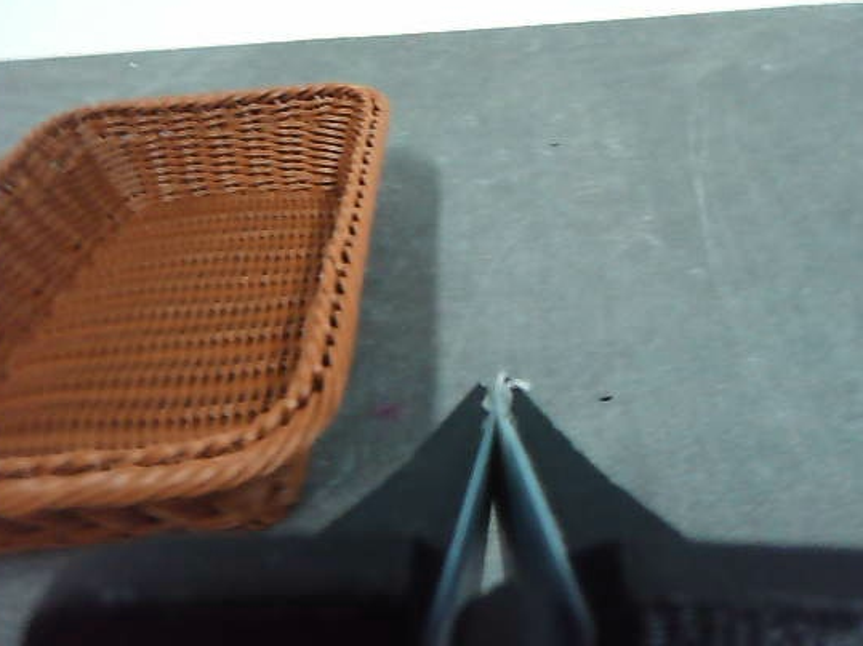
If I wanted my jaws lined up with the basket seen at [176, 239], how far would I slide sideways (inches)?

6.9in left

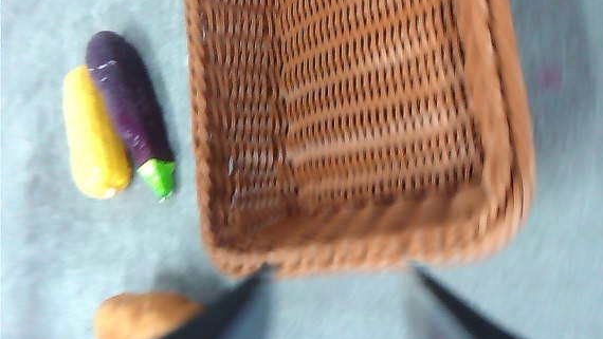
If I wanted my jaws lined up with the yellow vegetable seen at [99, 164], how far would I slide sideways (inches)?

8.2in left

